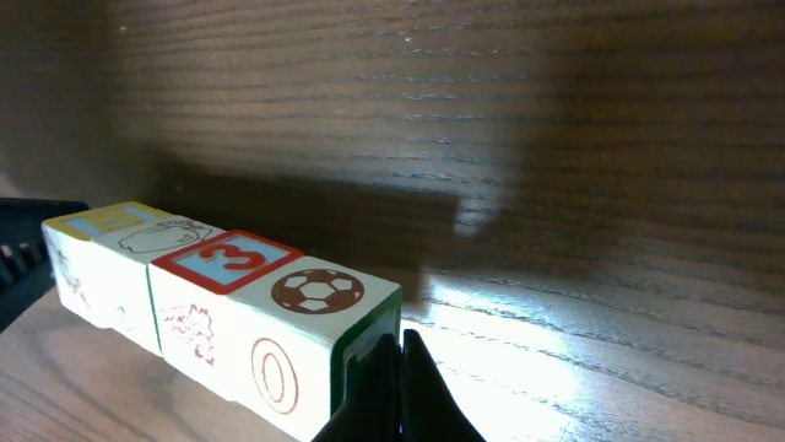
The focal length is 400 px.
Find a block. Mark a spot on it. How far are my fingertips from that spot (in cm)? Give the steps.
Where the fingertips would meet: at (388, 365), depth ≈ 9.5 cm
Block: at (287, 314), depth ≈ 8.6 cm
Forward = object depth − fingertip depth = 8.6 − 9.5 = -0.9 cm
Right of the fingertips ≈ -2.2 cm
Down from the fingertips ≈ -1.4 cm
Straight-line distance = √(forward² + right² + down²) = √((-0.9)² + (-2.2)² + (-1.4)²) = 2.8 cm
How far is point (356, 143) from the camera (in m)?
0.12
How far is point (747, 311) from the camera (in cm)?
8.9
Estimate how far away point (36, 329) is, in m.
0.21
